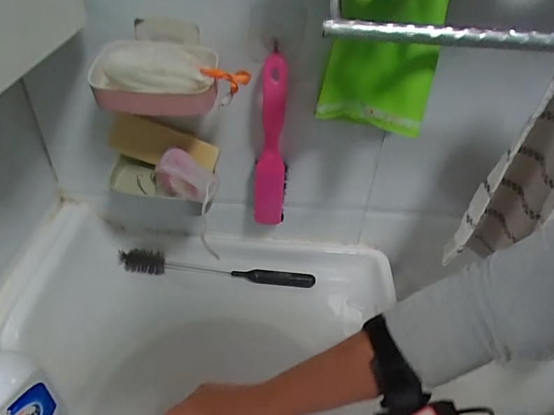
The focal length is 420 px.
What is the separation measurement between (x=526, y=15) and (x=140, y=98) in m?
0.431

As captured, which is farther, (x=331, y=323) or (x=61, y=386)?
(x=331, y=323)

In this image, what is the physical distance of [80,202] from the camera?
2.042 feet

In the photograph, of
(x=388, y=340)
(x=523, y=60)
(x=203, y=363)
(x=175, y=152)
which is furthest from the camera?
(x=203, y=363)

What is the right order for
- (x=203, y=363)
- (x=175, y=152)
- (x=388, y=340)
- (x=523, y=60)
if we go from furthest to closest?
1. (x=203, y=363)
2. (x=175, y=152)
3. (x=523, y=60)
4. (x=388, y=340)

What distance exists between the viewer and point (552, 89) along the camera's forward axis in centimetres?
39.8

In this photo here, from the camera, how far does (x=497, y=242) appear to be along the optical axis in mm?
539

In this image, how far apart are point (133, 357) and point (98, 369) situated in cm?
4.5

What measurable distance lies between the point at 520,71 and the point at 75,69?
461mm

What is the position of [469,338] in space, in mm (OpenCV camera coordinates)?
(153, 105, 336)

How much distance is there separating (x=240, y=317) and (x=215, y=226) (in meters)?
0.140

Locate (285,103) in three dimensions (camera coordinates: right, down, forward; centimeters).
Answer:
(1.1, -12.5, 50.6)

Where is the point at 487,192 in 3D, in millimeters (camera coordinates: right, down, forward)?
(232, -17, 466)

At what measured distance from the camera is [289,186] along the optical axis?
1.929 ft

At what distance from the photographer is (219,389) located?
0.409 meters

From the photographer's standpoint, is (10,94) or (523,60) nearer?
(523,60)

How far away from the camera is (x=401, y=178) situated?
0.577 m

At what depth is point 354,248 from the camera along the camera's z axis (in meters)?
0.657

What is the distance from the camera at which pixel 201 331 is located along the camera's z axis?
0.590m

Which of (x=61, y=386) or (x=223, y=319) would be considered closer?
(x=61, y=386)

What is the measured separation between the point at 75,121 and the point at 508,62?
0.491 meters

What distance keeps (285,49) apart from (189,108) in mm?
176

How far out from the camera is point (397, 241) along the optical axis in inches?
25.99
